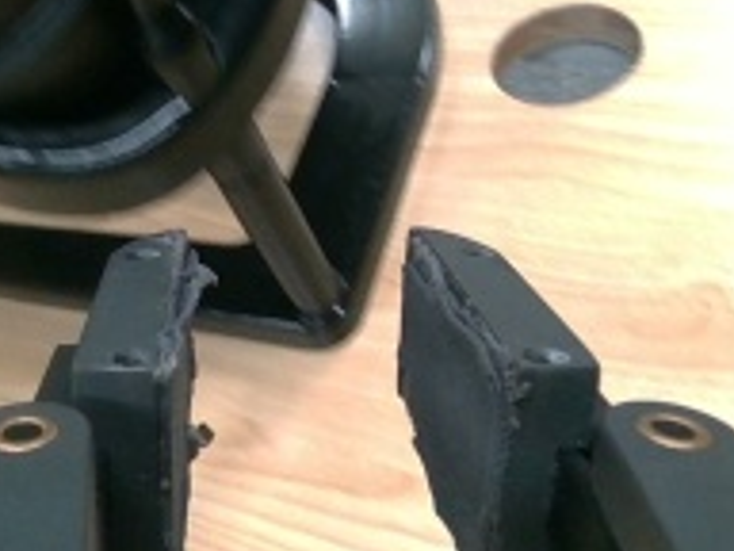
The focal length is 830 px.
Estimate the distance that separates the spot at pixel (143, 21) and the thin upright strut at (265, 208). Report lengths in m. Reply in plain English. The direct distance between the spot at pixel (143, 21) and the thin upright strut at (265, 208) works out to 0.063m.
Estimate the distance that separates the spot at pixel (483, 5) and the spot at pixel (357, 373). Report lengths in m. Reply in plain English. The direct distance between the spot at pixel (483, 5) and the spot at pixel (357, 373) works out to 0.160m.
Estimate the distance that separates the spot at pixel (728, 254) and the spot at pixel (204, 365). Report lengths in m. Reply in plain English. The direct distance between the spot at pixel (728, 254) and the spot at pixel (204, 365) works out to 0.157m.
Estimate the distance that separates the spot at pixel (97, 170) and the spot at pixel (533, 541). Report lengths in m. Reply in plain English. The direct distance between the spot at pixel (97, 170) and the spot at pixel (533, 541) works out to 0.134m.
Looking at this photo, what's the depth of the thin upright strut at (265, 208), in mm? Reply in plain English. The estimated depth of the thin upright strut at (265, 208) from the camera is 212mm.
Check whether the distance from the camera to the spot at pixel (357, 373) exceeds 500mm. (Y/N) N.
